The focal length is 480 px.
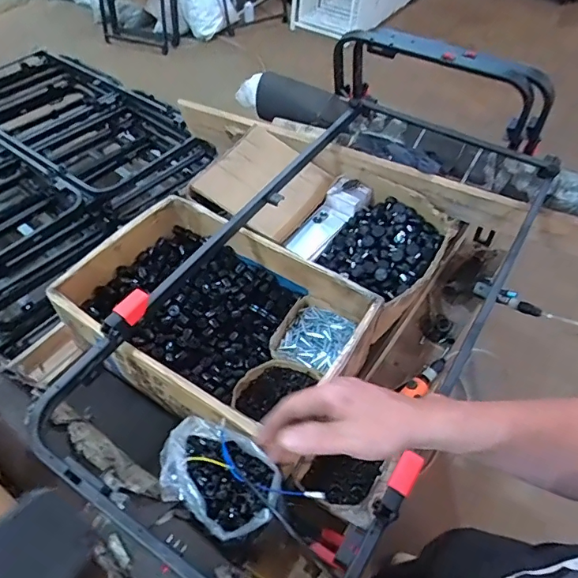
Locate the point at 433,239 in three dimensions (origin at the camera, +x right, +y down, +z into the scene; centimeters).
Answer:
(31.0, -10.6, 103.8)

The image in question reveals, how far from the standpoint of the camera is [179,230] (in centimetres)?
109.5

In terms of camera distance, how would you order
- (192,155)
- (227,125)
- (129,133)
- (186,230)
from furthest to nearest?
(129,133) → (192,155) → (227,125) → (186,230)

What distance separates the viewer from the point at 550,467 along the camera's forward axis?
1.458 ft

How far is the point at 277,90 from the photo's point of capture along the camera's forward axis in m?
1.341

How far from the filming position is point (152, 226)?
1045 mm

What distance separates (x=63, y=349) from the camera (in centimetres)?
103.4

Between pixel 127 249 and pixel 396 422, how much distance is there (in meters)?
0.740

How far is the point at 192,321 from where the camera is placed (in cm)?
96.8

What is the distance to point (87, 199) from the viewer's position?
156.0cm

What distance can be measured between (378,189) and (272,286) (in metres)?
0.371

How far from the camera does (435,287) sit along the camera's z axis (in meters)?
1.191

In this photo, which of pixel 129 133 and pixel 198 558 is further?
pixel 129 133

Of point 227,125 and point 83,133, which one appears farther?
point 83,133

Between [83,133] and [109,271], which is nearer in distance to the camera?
[109,271]

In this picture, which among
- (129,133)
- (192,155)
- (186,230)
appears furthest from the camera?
(129,133)

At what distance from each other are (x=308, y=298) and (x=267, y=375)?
7.44 inches

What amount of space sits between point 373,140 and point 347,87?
0.240 m

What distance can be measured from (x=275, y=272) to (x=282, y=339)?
0.476 feet

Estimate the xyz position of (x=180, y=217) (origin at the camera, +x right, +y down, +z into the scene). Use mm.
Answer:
(-241, -159, 1072)

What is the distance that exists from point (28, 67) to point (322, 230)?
187.7 cm

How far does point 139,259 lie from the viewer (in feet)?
3.381

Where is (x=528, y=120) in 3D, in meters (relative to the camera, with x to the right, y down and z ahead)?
(0.528, -0.372, 1.065)
